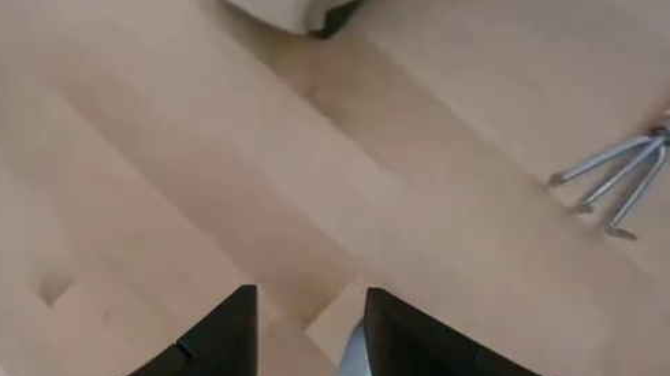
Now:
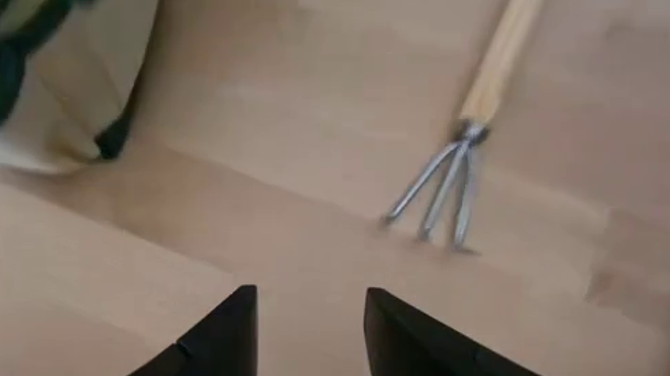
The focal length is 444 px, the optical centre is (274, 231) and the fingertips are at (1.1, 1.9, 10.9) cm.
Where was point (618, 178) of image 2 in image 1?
out of view
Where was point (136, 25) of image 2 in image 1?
out of view
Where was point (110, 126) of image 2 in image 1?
[340, 6]
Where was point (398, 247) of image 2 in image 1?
[551, 212]
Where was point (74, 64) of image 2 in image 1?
out of view
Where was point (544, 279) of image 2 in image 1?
out of view
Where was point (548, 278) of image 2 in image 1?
out of view
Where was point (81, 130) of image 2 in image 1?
out of view
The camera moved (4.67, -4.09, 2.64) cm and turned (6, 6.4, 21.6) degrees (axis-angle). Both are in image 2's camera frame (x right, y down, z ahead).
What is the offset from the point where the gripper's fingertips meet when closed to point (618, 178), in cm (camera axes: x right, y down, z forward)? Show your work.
Same point in image 1: out of view, so can't triangulate
Estimated depth ≈ 20.9 cm
Right of the camera ≈ 16.4 cm
Down from the camera ≈ -2.5 cm
From the fingertips = (right, down, depth) − fingertips = (16.4, -2.5, 20.9) − (1.1, 1.9, 10.9) = (15.3, -4.4, 10.0) cm
Between the fingers? no
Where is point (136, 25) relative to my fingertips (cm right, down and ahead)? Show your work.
Same point in image 1: out of view, so can't triangulate
Estimated depth ≈ 19.8 cm
Right of the camera = (x − centre x) × depth / focal length = (136 − 274) × 19.8 / 444 = -6.2 cm
Down from the camera = (y − centre y) × depth / focal length = (25 − 231) × 19.8 / 444 = -9.2 cm
From the fingertips = (right, down, depth) − fingertips = (-6.2, -9.2, 19.8) − (1.1, 1.9, 10.9) = (-7.3, -11.1, 8.9) cm
Between the fingers? no
